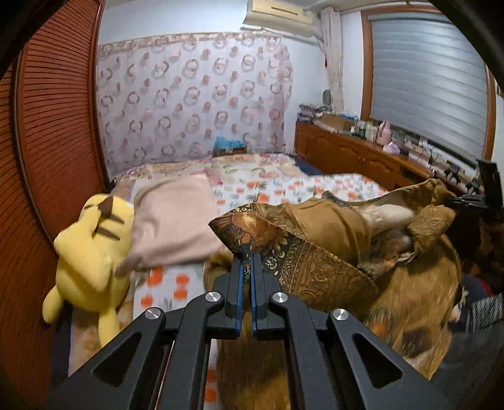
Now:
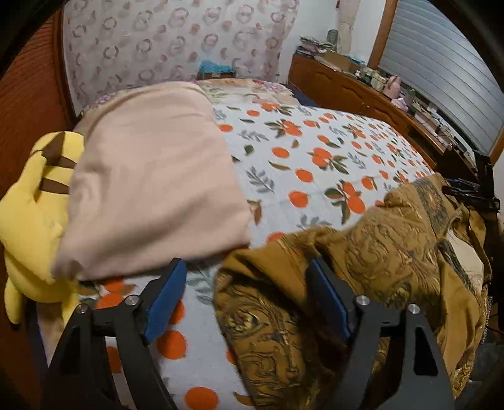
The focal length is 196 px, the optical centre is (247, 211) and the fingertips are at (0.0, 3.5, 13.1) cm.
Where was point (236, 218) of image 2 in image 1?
[216, 242]
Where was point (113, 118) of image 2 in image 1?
[155, 195]
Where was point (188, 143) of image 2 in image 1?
[198, 211]
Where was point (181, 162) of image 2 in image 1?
[194, 220]
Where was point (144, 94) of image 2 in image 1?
[171, 182]
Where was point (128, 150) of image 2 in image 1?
[167, 214]
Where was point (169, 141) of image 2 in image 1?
[188, 210]
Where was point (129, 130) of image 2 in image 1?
[167, 204]
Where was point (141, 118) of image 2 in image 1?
[173, 198]
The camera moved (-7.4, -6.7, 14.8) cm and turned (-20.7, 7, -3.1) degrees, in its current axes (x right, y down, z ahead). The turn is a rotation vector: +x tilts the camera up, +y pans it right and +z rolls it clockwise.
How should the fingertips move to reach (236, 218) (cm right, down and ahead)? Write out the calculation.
Match in image 1: (216, 242)
Lens distortion: small
With the camera's turn undone = (216, 242) rotated by (20.7, -7, 3.1) degrees = (190, 168)
Disparity in y = 168 - 218 = -50 px
Pixels from centre = 168 - 211 = -43 px
Depth = (focal length * move down - pixels from centre * move ahead) / disparity = (196 * (-6.7) - (-43) * 14.8) / (-50) = (-1313.2 - (-636.4)) / (-50) = -676.8 / (-50) = 13.5 cm
Right of the camera = (x - centre x) * depth / focal length = (236 - 247) * 13.5 / 196 = -0.8 cm
Down from the camera = (y - centre y) * depth / focal length = (218 - 211) * 13.5 / 196 = 0.5 cm
Offset = (right, down, depth) - fingertips = (-0.8, 0.5, 13.5) - (0.0, 3.5, 13.1) = (-0.8, -3.0, 0.4) cm
Between the fingers? no
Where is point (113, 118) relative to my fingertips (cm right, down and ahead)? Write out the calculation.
Match in image 1: (155, 195)
Lens distortion: too large to triangulate
Depth ~ 16.9 cm
Right of the camera ~ -15.6 cm
Down from the camera ~ -10.9 cm
Offset = (right, down, depth) - fingertips = (-15.6, -10.9, 16.9) - (0.0, 3.5, 13.1) = (-15.6, -14.4, 3.8) cm
Between the fingers? no
